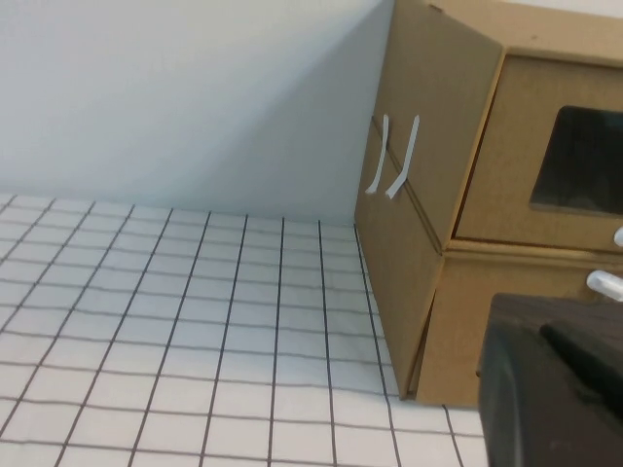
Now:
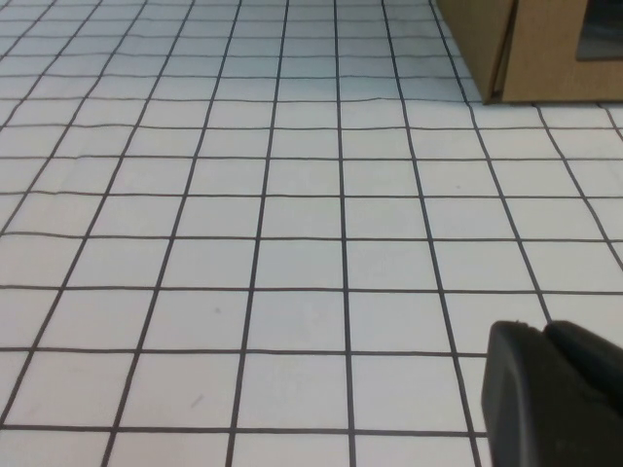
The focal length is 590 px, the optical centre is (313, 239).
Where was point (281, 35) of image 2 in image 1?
[230, 298]
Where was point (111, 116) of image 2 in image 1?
[61, 390]
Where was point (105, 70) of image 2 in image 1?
[62, 330]
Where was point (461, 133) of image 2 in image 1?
[379, 434]
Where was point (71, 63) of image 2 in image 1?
[31, 318]
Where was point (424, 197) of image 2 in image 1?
out of view
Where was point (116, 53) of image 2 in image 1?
[75, 308]
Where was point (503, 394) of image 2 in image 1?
on the gripper
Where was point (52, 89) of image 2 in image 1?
[8, 350]
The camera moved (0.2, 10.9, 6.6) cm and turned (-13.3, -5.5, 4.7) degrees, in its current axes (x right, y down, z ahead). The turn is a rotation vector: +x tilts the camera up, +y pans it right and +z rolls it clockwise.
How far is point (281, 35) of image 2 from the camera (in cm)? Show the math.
Match in image 1: (230, 298)
Lens distortion: small
With the camera's turn undone = (230, 298) rotated by (13.3, 5.5, -4.7) degrees = (287, 165)
Disparity in y = 165 - 35 = 130 px
Pixels from centre = 165 - 239 = -74 px
Depth = (focal length * move down - pixels from centre * move ahead) / disparity = (590 * 10.9 - (-74) * 6.6) / 130 = (6431 - (-488.4)) / 130 = 6919.4 / 130 = 53.2 cm
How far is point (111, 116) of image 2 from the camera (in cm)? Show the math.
Match in image 1: (61, 390)
Lens distortion: small
With the camera's turn undone = (61, 390) rotated by (13.3, 5.5, -4.7) degrees = (140, 264)
Disparity in y = 264 - 116 = 148 px
Pixels from centre = 264 - 239 = 25 px
Depth = (focal length * move down - pixels from centre * move ahead) / disparity = (590 * 10.9 - 25 * 6.6) / 148 = (6431 - 165) / 148 = 6266 / 148 = 42.3 cm
